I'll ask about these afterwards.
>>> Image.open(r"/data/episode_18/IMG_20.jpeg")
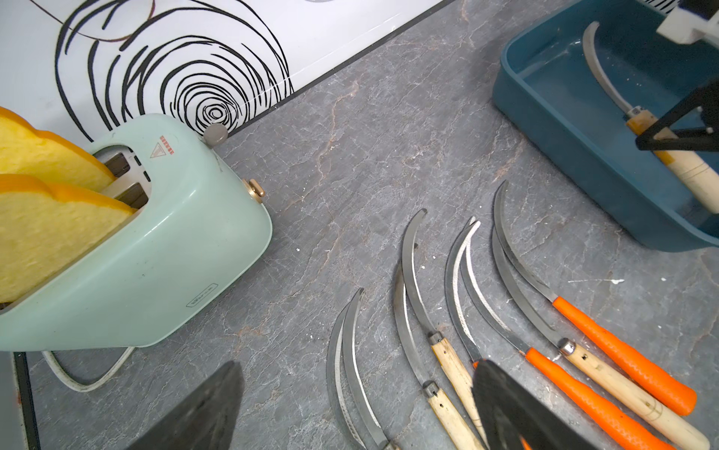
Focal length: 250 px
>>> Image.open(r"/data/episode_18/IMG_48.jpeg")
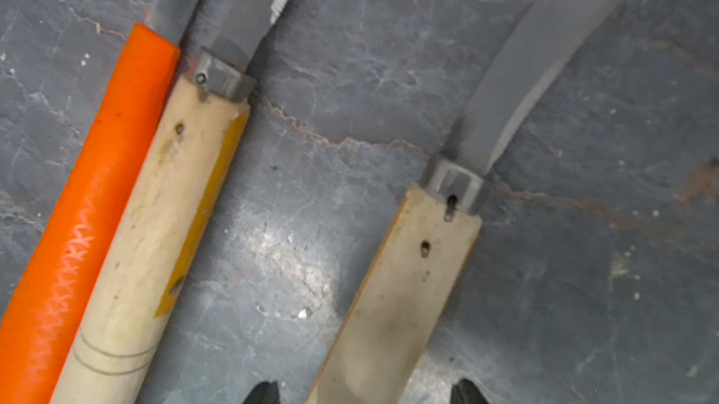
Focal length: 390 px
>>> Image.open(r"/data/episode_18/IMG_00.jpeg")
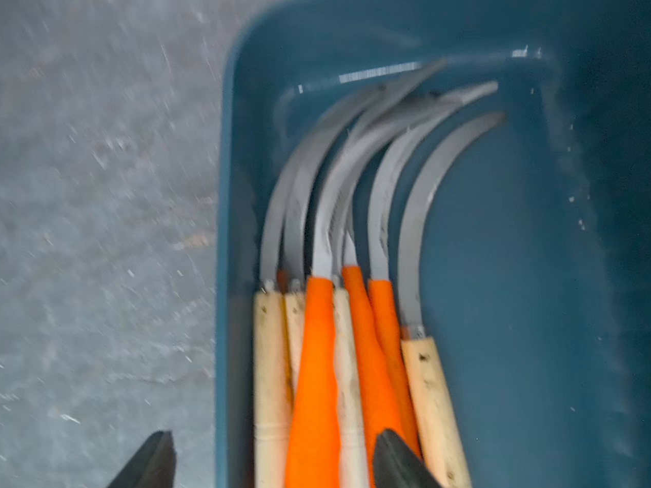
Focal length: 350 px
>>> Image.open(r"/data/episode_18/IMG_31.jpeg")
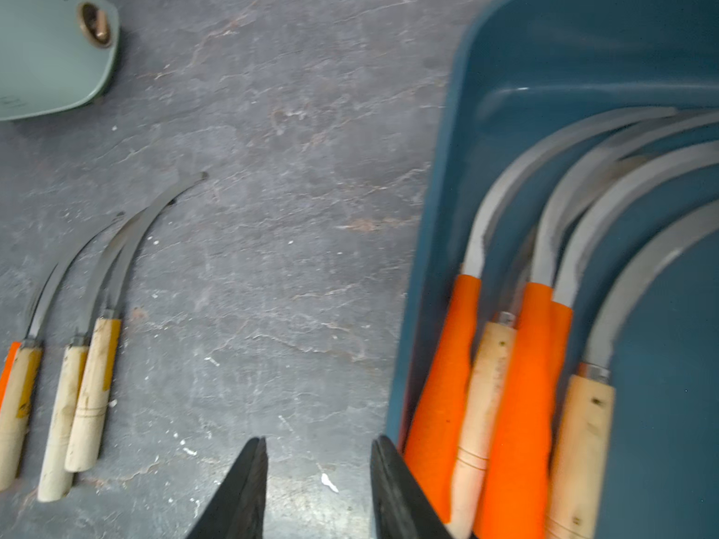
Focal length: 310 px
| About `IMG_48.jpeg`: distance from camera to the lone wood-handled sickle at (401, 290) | 3.8in. |
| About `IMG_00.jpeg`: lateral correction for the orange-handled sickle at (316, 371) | Right. |
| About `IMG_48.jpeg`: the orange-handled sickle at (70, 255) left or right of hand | Left. |
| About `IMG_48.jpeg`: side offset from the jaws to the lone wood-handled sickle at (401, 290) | Right 0.3in. |
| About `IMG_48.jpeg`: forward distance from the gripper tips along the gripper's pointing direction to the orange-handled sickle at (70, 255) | 1.4in. |
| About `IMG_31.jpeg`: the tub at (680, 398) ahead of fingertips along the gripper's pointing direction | 2.9in. |
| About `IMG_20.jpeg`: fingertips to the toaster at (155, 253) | 8.5in. |
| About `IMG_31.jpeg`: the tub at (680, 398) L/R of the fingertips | Right. |
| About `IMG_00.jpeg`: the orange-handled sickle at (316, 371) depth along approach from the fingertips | 3.2in. |
